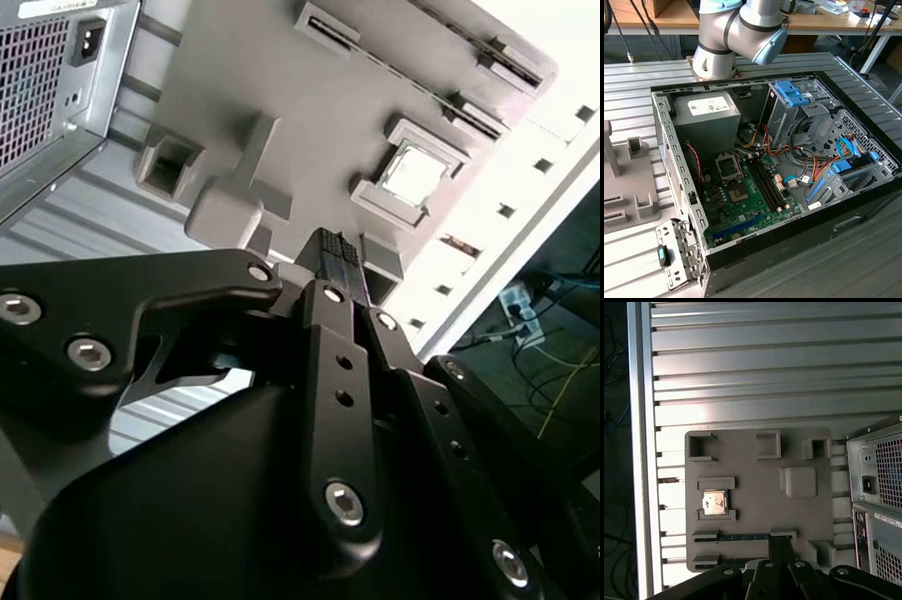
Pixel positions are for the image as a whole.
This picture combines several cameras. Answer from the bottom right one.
How far back from the lens is the memory stick near <742, 537> in inches? Number only.
13.6
Farther one, the surface at <885, 559> or the surface at <722, 425>?
surface at <722, 425>
What's the depth of the grey tray near <750, 488> in this frame in inches? Number only.
14.4
Tell me how far into the scene the cpu near <714, 503> sits, measured from the camera. Measure in inches. Number only.
13.8
depth of the surface at <628, 367> relative to the surface at <655, 376>, how much more
Measure in inches. Number only.
33.9
